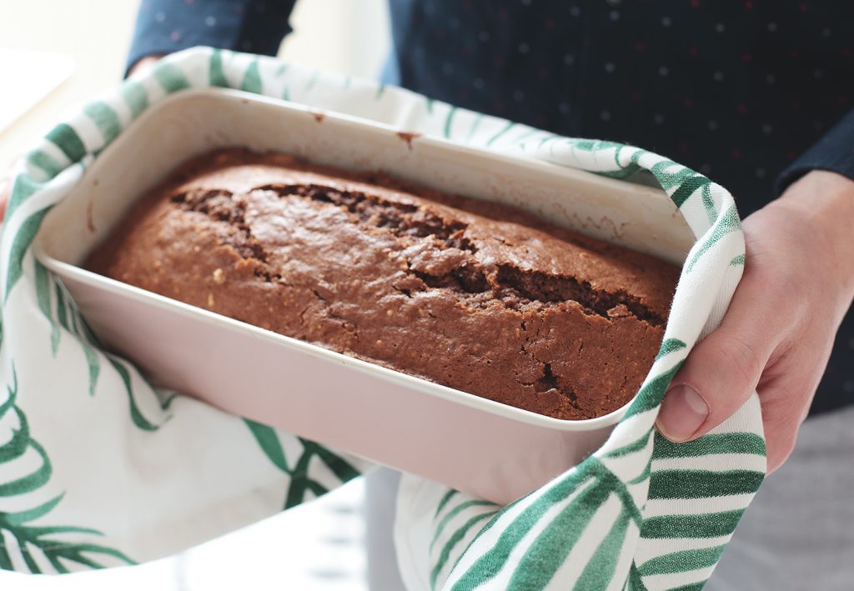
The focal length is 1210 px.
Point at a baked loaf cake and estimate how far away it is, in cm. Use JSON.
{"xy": [403, 277], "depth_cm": 49.0}
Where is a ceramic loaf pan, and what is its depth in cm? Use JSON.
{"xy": [313, 371], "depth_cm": 46.1}
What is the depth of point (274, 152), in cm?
56.7
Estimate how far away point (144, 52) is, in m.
0.60
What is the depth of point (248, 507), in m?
0.51
